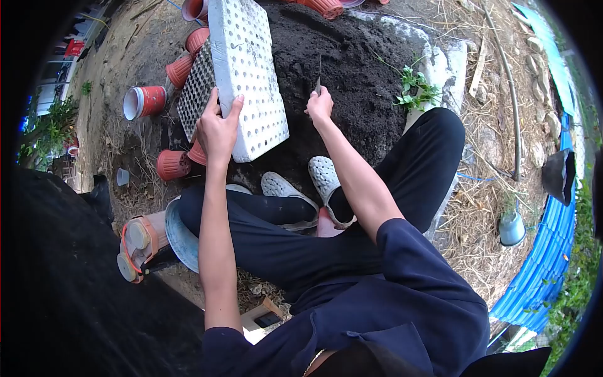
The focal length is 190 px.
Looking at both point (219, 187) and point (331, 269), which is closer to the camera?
point (219, 187)

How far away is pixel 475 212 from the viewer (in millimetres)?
711

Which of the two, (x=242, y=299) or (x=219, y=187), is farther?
(x=242, y=299)

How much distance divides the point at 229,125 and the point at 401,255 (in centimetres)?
35.8

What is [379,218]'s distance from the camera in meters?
0.340

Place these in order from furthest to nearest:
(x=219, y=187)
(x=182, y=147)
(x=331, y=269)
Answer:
(x=182, y=147), (x=331, y=269), (x=219, y=187)

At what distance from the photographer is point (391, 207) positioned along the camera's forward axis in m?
0.350

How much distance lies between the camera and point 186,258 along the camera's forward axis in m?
0.610

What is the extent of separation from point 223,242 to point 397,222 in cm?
31.5

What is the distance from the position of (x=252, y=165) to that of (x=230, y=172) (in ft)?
0.414

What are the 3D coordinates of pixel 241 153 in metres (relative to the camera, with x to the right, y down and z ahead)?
(-0.147, -0.084, 0.378)

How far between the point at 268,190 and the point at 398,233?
60.8 cm

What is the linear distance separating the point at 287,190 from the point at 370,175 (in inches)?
17.00

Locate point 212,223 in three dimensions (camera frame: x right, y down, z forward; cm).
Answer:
(-18.1, 5.4, 31.7)

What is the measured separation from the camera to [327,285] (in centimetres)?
42.3

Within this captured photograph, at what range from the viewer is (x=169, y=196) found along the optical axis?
3.082 ft

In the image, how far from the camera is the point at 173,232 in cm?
61.6

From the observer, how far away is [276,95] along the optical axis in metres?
0.517

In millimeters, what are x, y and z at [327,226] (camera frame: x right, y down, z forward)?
(54, 115, 663)

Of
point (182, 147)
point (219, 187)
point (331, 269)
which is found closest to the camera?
point (219, 187)

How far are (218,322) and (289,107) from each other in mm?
606

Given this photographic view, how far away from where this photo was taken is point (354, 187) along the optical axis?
1.302 feet
